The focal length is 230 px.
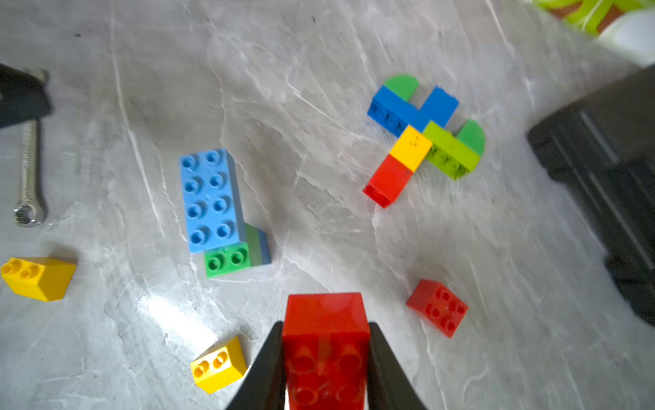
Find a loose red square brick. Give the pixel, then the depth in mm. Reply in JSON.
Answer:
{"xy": [437, 306], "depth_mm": 201}

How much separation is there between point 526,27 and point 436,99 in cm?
21.3

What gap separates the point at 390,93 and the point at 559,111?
0.180 metres

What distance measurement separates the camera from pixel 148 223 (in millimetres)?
241

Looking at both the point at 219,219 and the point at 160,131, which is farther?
the point at 160,131

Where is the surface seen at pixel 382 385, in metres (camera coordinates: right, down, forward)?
(0.016, 0.049, 0.067)

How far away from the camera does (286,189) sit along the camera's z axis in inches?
10.12

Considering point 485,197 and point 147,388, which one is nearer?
point 147,388

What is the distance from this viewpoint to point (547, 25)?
0.326 metres

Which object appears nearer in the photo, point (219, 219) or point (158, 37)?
point (219, 219)

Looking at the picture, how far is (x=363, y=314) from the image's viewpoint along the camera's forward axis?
0.087 metres

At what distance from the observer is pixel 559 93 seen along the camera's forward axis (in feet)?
0.993

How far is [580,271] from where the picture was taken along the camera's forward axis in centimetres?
25.6

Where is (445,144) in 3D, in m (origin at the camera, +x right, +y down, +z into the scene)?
(0.126, -0.059, 0.243)

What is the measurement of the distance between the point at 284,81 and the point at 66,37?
0.883ft

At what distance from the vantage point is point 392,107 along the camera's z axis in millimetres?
249

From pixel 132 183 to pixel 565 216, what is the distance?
491mm

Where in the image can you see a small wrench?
(28, 170)

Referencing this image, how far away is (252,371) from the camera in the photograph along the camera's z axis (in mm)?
69
